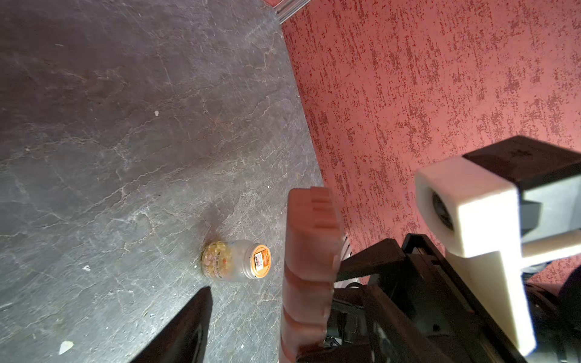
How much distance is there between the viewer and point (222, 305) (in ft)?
1.003

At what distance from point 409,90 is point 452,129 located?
0.144m

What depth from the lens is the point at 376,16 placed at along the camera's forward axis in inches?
21.47

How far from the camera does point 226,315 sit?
309 millimetres

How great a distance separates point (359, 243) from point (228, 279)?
586 mm

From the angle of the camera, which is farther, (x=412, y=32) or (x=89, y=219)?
(x=412, y=32)

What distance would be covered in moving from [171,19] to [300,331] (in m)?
0.418

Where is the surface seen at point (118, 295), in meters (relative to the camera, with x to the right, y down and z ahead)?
(-0.176, 0.112, 0.211)

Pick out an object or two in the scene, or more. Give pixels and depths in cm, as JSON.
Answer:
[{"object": "amber bottle", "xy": [236, 261], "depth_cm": 25.2}, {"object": "pills", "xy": [215, 256], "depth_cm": 27.2}]

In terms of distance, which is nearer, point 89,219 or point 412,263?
point 412,263

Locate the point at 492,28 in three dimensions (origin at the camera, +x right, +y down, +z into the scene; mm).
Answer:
(449, -312, 449)

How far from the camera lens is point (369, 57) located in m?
0.576

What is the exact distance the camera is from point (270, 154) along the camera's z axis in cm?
46.6

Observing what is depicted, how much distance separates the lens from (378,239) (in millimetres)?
698

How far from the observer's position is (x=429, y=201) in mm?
98

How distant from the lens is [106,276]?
0.207 metres

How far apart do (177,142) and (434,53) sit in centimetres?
61.4

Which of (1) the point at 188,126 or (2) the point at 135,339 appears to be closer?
(2) the point at 135,339
